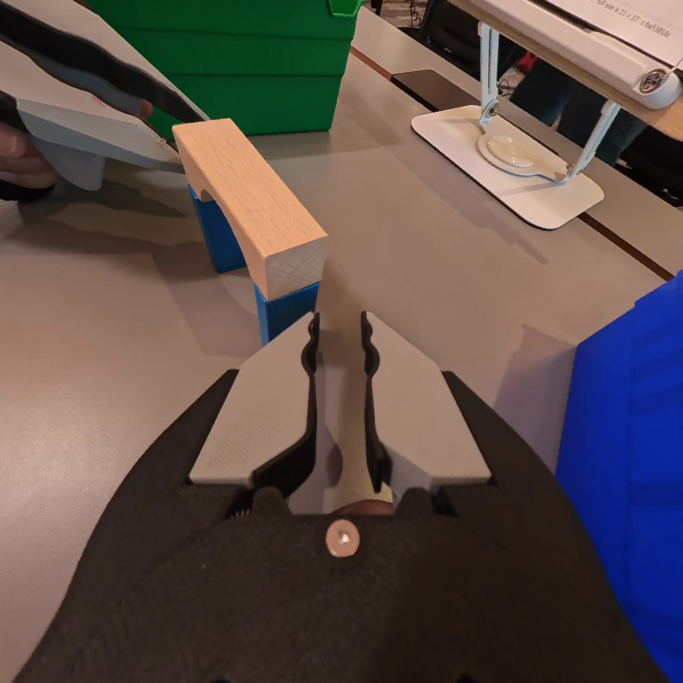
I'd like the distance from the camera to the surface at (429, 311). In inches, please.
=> 8.9 in
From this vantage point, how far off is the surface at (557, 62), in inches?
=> 8.8 in
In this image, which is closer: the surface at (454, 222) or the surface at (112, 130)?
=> the surface at (112, 130)
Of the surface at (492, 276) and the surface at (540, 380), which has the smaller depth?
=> the surface at (540, 380)
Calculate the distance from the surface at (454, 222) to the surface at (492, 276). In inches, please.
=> 2.8 in
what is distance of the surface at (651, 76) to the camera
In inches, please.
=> 7.3 in
